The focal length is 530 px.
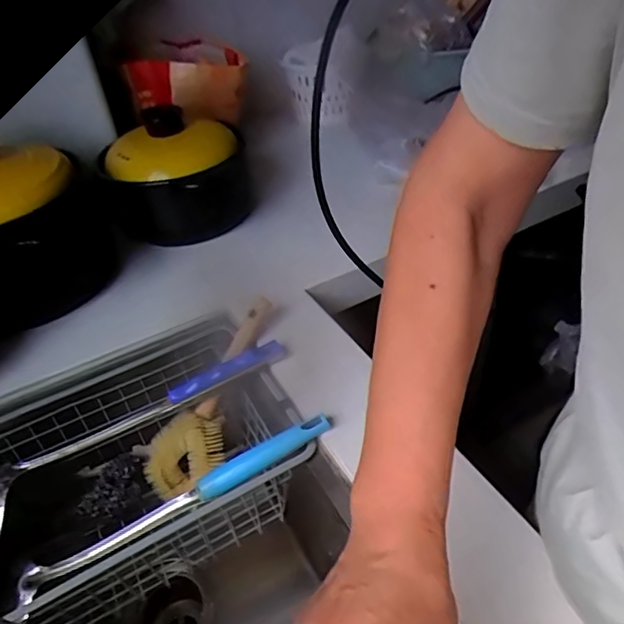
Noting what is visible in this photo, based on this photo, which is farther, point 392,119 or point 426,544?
point 392,119

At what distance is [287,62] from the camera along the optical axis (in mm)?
1055

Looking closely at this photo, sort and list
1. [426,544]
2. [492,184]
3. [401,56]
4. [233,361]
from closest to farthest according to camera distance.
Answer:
1. [426,544]
2. [492,184]
3. [233,361]
4. [401,56]

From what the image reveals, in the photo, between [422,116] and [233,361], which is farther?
[422,116]

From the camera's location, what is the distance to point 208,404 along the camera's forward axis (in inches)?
22.06

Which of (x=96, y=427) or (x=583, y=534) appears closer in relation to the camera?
(x=583, y=534)

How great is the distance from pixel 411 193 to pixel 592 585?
25.3 cm

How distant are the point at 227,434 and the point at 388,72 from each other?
2.420 ft

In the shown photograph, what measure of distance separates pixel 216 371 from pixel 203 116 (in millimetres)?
463

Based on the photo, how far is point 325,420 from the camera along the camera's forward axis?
500 mm

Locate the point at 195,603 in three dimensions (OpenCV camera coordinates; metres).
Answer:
(-0.148, 0.369, 0.675)

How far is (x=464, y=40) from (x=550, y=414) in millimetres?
845

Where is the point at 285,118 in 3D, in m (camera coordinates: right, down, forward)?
(-0.052, -0.376, 1.034)

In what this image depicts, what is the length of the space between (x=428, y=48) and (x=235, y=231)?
630 millimetres

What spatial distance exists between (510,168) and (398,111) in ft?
2.783

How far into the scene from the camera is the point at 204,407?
563 millimetres

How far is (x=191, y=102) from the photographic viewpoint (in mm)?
803

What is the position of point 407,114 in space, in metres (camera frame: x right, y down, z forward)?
(0.194, -0.403, 1.088)

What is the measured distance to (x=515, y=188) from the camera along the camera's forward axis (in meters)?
0.298

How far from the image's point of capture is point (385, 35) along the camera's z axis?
1.006 meters

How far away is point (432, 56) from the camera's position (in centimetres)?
110.5

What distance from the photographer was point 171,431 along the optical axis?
570 millimetres

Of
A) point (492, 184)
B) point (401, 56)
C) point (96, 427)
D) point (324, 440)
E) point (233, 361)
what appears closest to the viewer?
point (492, 184)
